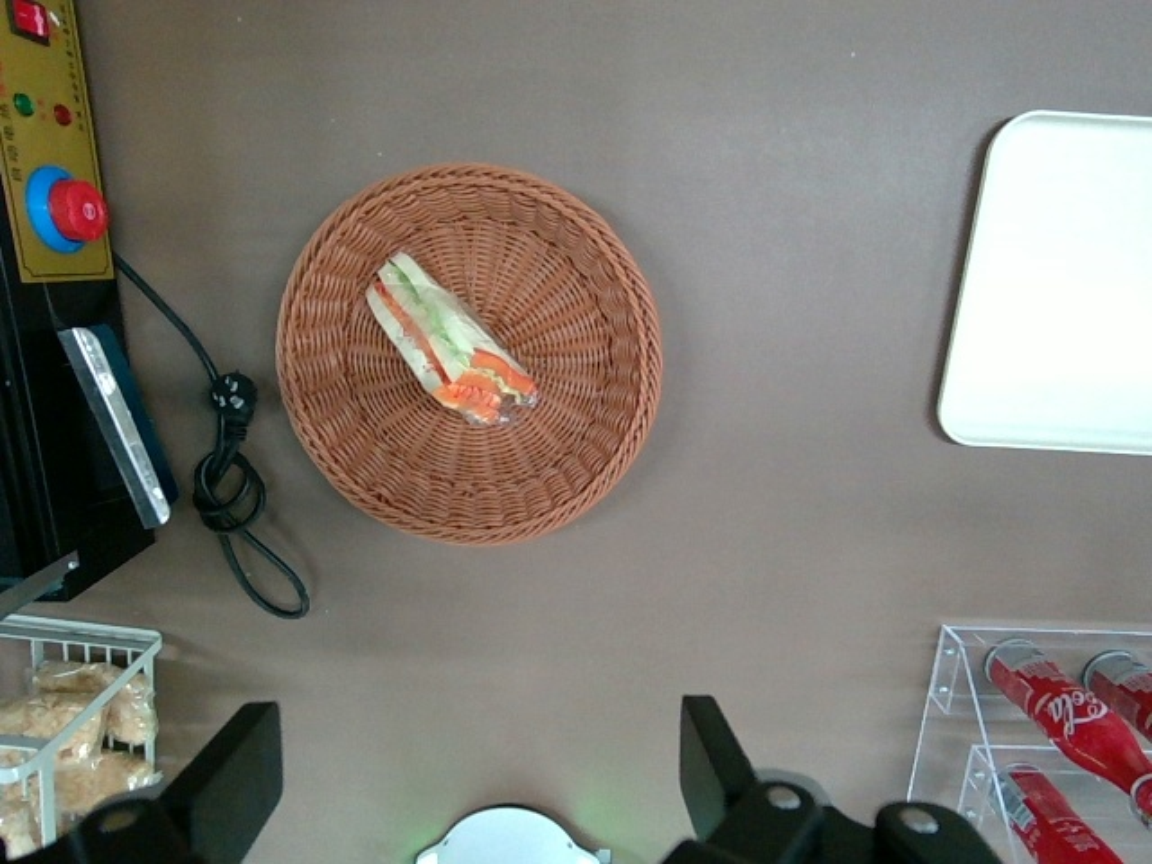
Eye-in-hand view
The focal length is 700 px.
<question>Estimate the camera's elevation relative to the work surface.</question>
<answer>Roughly 585 mm.</answer>
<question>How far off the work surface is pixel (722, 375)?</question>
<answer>Roughly 0 mm.</answer>
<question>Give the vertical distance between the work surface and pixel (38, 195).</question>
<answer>Roughly 95 mm.</answer>
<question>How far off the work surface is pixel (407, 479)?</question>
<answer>Roughly 29 mm.</answer>
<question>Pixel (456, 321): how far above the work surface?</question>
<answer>Roughly 50 mm.</answer>
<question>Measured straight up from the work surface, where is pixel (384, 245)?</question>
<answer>Roughly 23 mm.</answer>
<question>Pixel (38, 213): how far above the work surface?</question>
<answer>Roughly 97 mm.</answer>
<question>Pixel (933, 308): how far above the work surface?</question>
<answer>Roughly 0 mm.</answer>
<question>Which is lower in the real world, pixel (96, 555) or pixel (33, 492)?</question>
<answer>Pixel (96, 555).</answer>
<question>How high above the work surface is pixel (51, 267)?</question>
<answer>Roughly 88 mm.</answer>
